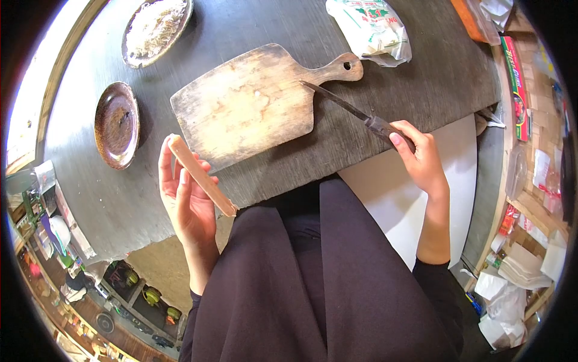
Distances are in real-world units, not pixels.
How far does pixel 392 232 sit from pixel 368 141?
1.120ft

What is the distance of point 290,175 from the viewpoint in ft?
1.071

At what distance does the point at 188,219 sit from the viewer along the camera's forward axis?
0.602 ft

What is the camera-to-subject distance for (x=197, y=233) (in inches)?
7.84

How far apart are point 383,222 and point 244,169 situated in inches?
16.33

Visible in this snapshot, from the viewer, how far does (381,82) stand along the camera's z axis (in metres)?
0.264

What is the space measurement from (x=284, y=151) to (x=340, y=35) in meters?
0.226

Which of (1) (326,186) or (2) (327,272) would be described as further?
(1) (326,186)

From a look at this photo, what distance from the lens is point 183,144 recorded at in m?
0.158

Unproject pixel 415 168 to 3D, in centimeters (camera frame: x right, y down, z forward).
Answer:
(17.6, -1.5, 22.4)

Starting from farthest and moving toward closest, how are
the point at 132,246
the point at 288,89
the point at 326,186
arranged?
the point at 132,246 → the point at 326,186 → the point at 288,89

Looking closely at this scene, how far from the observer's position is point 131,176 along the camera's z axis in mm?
314

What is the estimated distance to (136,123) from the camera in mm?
257

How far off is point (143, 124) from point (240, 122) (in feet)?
0.727

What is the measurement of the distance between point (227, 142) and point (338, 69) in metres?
0.213

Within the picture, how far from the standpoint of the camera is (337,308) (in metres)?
0.137

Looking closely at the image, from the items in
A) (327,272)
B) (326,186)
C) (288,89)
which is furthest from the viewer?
(326,186)

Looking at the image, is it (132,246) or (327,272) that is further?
(132,246)

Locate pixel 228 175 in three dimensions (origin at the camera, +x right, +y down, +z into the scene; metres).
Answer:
(-0.116, -0.006, 0.326)

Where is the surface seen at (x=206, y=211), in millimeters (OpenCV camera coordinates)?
(-113, 44, 227)

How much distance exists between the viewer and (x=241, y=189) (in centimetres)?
33.6

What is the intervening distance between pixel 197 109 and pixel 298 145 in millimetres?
183
